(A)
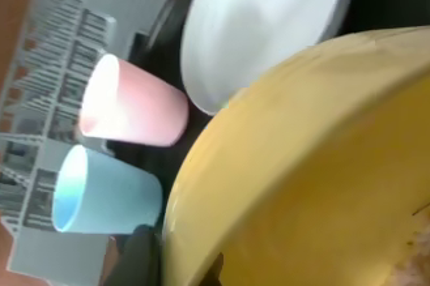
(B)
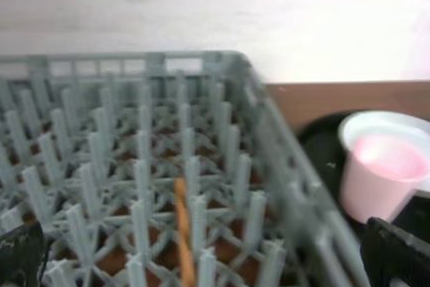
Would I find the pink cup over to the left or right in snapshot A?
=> left
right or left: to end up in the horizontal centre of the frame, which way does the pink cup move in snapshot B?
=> left
